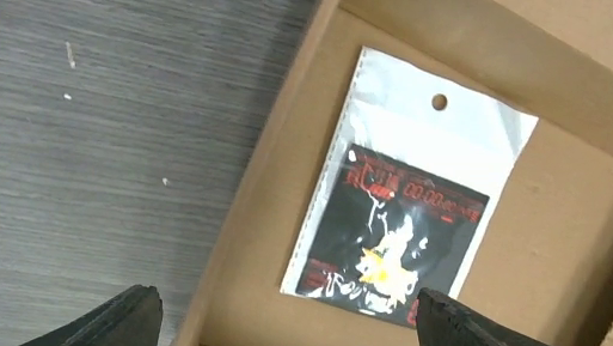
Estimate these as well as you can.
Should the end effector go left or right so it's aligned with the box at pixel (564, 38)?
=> right
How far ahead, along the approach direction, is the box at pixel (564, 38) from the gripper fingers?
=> 7.7 centimetres
